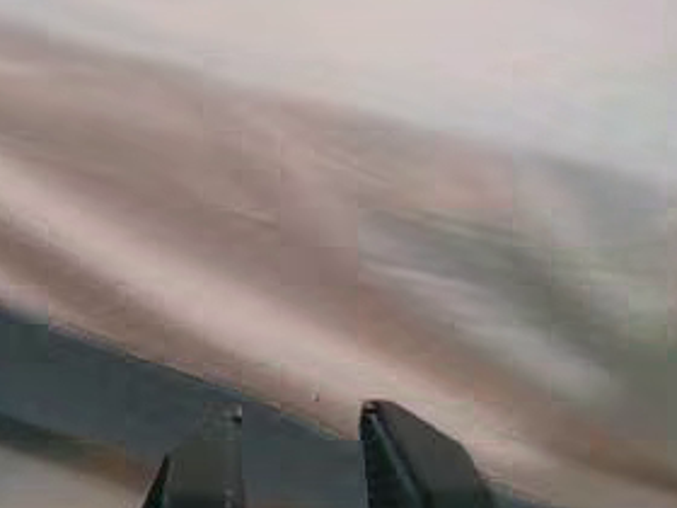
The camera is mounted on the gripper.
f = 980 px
Question: The spot at pixel 199,13 — depth? Use a full sentence.
Answer: The range from the camera to the spot at pixel 199,13 is 15.1 inches.

Question: Let me know the depth of the spot at pixel 18,206. Use a full sentence.
Answer: In this image, the depth of the spot at pixel 18,206 is roughly 14.4 inches.

Question: The spot at pixel 441,223 — depth? Use a full sentence.
Answer: From the viewpoint of this photo, the spot at pixel 441,223 is 13.1 inches away.

Question: what is distance of the spot at pixel 368,201 to the camera
Use a full sentence.
Answer: The image puts the spot at pixel 368,201 at a depth of 13.2 inches.

